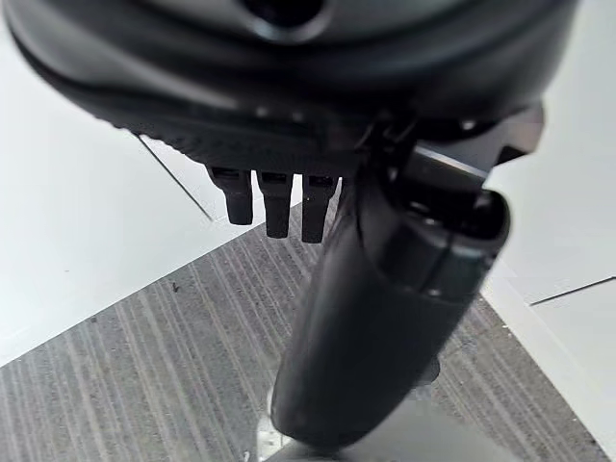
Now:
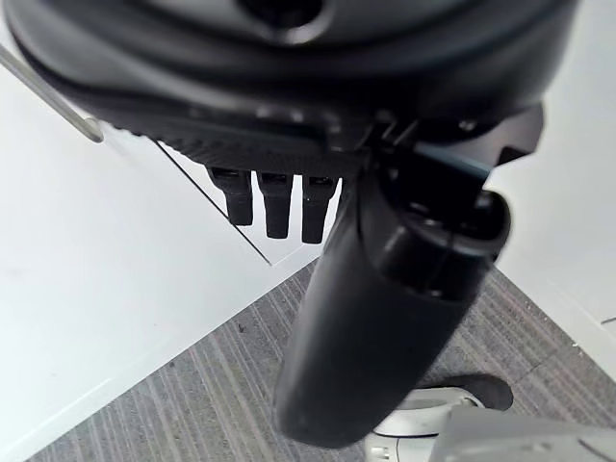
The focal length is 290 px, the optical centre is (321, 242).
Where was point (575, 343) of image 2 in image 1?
[505, 324]
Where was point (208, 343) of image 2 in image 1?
[137, 300]
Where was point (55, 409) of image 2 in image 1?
out of view
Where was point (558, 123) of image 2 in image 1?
hidden
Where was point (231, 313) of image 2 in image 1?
[166, 271]
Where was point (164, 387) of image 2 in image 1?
[83, 343]
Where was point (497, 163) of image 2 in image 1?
on the gripper
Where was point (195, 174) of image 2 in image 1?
hidden
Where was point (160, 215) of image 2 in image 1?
[66, 139]
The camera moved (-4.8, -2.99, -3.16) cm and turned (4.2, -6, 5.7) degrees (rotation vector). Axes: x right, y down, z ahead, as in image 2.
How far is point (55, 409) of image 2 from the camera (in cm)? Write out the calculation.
Match in image 1: out of view, so can't triangulate
Depth by eye ≈ 64.1 cm
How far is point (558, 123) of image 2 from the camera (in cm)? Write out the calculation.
Match in image 1: hidden, so can't triangulate
Depth by eye ≈ 33.7 cm
